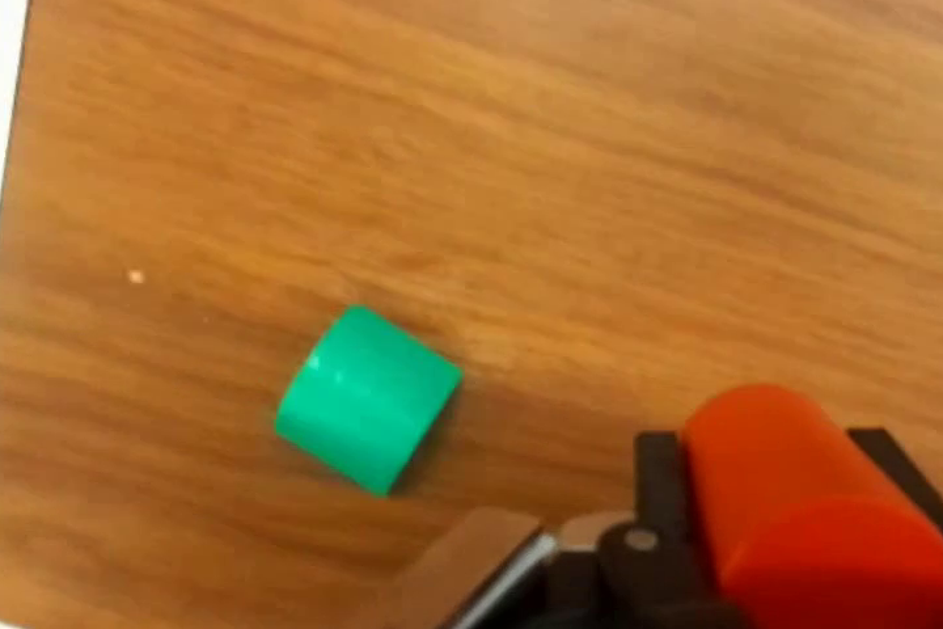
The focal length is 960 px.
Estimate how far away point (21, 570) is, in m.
0.247
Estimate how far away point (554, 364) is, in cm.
23.0
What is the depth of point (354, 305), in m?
0.223
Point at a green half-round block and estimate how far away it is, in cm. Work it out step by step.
Pixel: (369, 389)
Edges: (324, 462), (406, 334)
Apparent span = √((406 - 324)² + (462 - 334)²) = 152 px
Real span ≈ 3.4 cm
Distance from the camera = focal length × real span / apparent span = 960 × 3.4 / 152 = 21.5 cm
